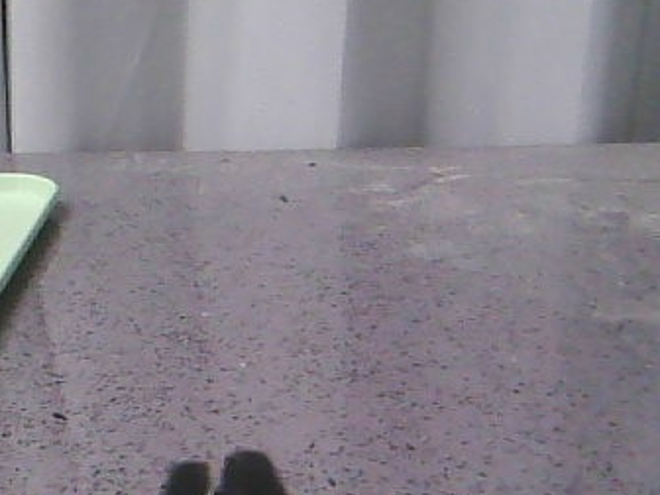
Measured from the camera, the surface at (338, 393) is 14 inches away.
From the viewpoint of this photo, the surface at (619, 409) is 14 inches away.
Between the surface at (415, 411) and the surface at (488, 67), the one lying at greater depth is the surface at (488, 67).
